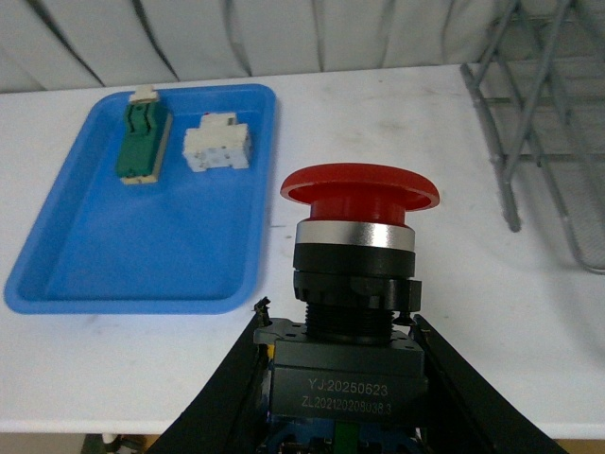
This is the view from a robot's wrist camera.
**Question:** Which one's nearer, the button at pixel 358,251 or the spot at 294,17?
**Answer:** The button at pixel 358,251

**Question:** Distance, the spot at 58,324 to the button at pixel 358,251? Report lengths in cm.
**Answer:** 42.2 centimeters

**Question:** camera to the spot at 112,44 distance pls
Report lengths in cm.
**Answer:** 51.0 centimeters

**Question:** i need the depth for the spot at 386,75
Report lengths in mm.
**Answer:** 552 millimeters

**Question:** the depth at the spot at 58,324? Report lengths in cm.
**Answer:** 39.1 centimeters

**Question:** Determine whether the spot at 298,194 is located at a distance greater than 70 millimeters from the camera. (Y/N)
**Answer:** Y

